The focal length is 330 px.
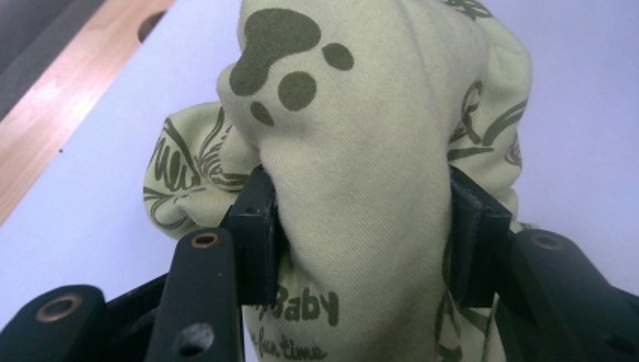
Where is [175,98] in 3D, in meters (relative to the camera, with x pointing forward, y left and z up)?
(0.264, 0.117, 0.067)

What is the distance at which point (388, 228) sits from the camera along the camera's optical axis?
0.199 ft

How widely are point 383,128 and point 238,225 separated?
0.036 m

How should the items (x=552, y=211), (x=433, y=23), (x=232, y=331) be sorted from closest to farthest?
1. (x=232, y=331)
2. (x=433, y=23)
3. (x=552, y=211)

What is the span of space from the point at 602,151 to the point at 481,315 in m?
0.205

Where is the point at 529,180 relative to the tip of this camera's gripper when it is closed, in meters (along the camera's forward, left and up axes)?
(0.098, -0.126, 0.003)

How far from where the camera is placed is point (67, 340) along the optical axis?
4.7 cm

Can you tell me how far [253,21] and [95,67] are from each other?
33.6 centimetres

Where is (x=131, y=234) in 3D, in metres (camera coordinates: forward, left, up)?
(0.225, 0.130, -0.037)

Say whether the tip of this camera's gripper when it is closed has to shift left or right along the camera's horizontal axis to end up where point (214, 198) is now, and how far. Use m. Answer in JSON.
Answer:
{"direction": "left", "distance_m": 0.041}

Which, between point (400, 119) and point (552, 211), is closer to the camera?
point (400, 119)

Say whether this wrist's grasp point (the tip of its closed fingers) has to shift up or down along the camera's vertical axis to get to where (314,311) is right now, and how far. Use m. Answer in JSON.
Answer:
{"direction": "down", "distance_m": 0.022}

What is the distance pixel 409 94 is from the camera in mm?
63

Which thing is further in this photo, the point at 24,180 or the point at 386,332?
the point at 24,180

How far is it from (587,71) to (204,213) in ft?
0.910

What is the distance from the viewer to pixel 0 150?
0.948 ft

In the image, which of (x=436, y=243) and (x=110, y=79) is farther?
(x=110, y=79)

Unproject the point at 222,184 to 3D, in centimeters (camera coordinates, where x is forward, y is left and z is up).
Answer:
(9.8, 2.9, -0.1)

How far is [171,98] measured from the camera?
0.869ft

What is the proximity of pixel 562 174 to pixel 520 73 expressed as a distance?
0.528ft

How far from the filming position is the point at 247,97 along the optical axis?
61 millimetres

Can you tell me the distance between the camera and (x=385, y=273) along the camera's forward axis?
61 mm

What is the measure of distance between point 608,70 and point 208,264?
0.977ft

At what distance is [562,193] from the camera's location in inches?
8.05

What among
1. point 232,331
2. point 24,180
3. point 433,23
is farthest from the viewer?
point 24,180

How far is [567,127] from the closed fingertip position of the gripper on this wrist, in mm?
195

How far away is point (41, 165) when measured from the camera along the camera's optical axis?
27.9 cm
